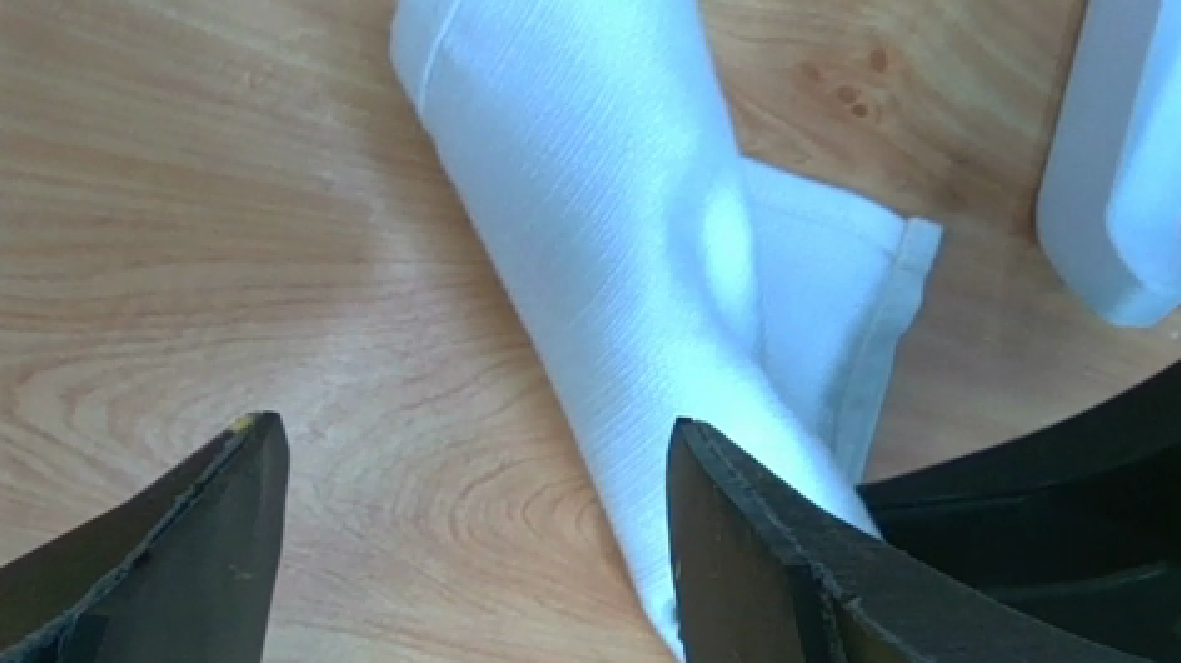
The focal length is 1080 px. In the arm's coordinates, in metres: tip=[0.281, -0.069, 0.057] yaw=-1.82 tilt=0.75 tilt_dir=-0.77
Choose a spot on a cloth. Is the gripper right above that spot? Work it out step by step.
Cloth: pixel (714, 283)
Where the gripper would land: (348, 342)
Error right in the picture ≈ 0.056 m
Error up in the picture ≈ 0.013 m
Picture right, in the arm's axes = (cos(yaw), sin(yaw)) = (cos(-1.82), sin(-1.82)) = (-0.247, -0.969)
Picture up, in the arm's axes = (-sin(yaw), cos(yaw)) = (0.969, -0.247)
Move = error right × picture right + error up × picture up = 0.056 × (-0.247, -0.969) + 0.013 × (0.969, -0.247) = (-0.001, -0.057) m
Goal = tip + move = (0.281, -0.069) + (-0.001, -0.057) = (0.280, -0.126) m
Length of the move = √((-0.001)² + (-0.057)²) = 0.057 m
Lined up (within 0.02 m)? 0.057 ≥ 0.02, so no
